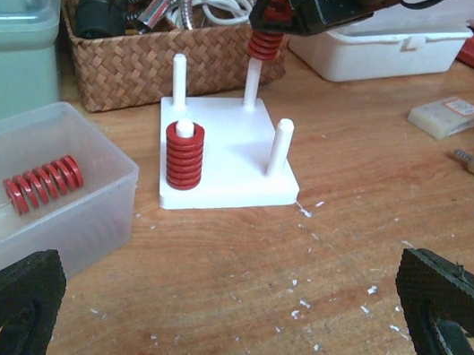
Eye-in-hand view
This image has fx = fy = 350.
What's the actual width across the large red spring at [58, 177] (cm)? 2.7 cm
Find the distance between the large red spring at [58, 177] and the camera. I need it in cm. 27.1 cm
